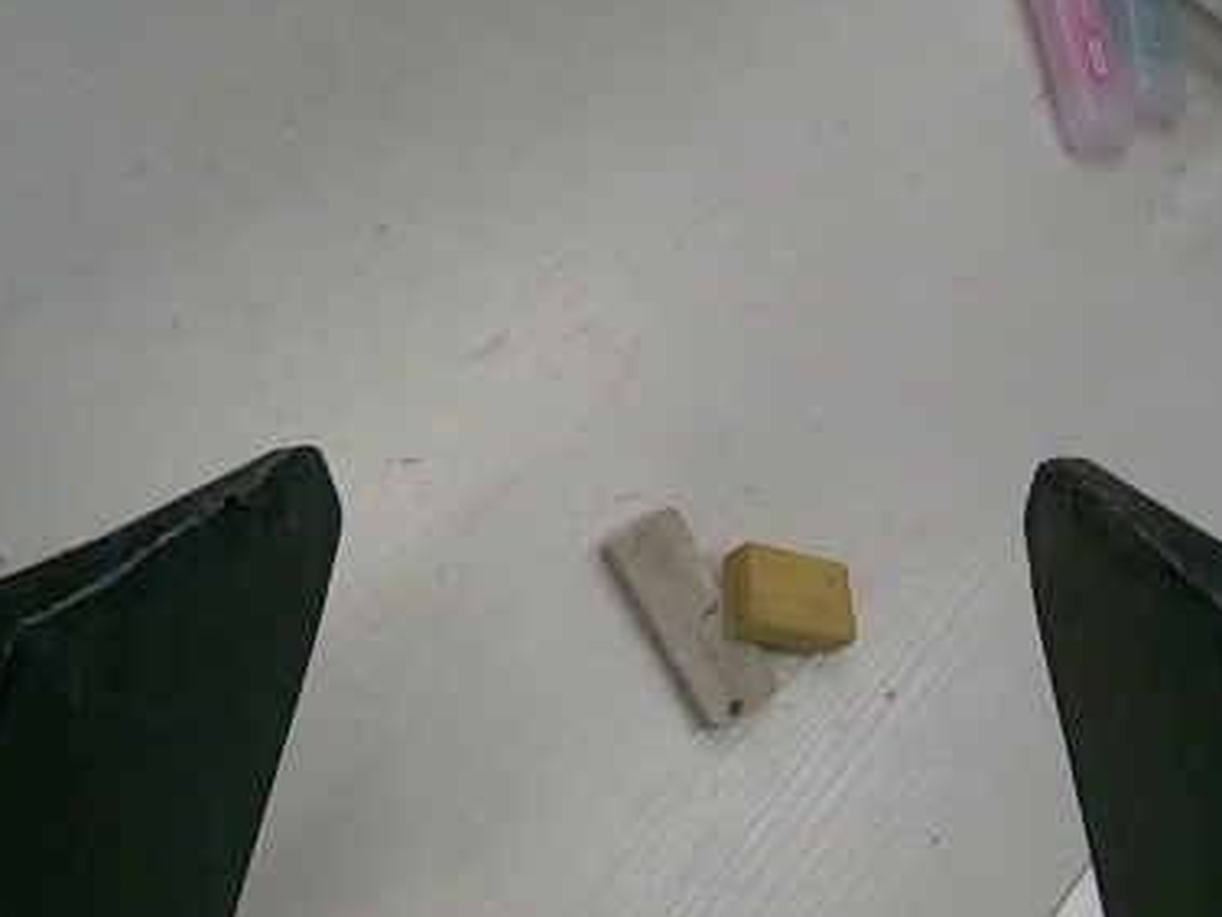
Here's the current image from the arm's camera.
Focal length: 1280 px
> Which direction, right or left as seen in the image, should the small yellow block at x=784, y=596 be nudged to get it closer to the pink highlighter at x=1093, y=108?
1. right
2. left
1
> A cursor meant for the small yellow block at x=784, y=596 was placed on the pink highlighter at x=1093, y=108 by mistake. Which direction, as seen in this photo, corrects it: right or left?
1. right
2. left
2
